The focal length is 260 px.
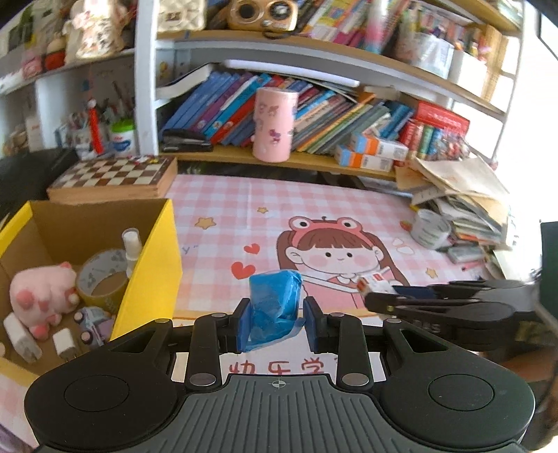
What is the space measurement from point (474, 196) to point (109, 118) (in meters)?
1.00

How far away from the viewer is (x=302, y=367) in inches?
10.08

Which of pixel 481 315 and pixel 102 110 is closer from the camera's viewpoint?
pixel 481 315

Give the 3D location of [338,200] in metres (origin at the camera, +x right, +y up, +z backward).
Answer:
(0.125, 0.085, -0.548)

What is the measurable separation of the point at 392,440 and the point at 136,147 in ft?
2.40

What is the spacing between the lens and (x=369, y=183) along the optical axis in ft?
2.30

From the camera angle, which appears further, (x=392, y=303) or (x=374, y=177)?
(x=374, y=177)

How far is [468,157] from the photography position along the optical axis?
584 mm

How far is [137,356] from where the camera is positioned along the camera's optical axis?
0.06 metres

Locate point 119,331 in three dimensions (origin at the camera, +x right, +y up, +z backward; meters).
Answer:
(-0.106, -0.060, -0.140)

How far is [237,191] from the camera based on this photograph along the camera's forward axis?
52.3 centimetres

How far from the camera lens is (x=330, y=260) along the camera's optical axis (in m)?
0.40

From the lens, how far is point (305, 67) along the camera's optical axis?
1.860ft

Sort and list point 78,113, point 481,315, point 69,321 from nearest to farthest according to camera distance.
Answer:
1. point 481,315
2. point 69,321
3. point 78,113

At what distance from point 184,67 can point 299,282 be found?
780 millimetres

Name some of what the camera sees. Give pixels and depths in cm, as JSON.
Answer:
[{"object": "bench", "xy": [223, 216], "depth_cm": 44.9}, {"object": "toy car", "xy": [92, 322], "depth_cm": 20.9}, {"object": "yellow cardboard box", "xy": [153, 264], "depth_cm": 21.6}]

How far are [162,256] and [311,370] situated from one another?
0.20 meters

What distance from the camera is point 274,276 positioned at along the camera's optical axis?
0.15 meters
